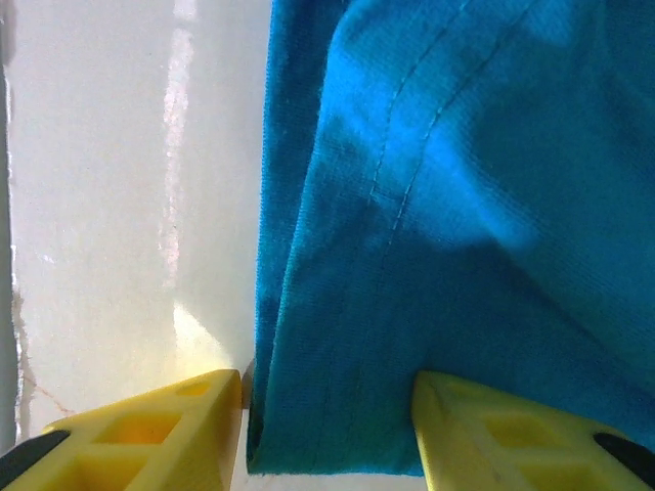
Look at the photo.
Along the camera's viewing axis, the spot at pixel (116, 136) is 79 mm out.
The camera's distance to the spot at pixel (344, 227) comes out to 76 mm.
The distance from the camera to the spot at pixel (474, 228) is 78 mm.
The estimated depth of the spot at pixel (219, 273) from the camera is 86 mm.
Relative to the camera, the spot at pixel (600, 374) sits at a depth of 88 mm.
The camera is separated from the spot at pixel (157, 266) by 86 mm.
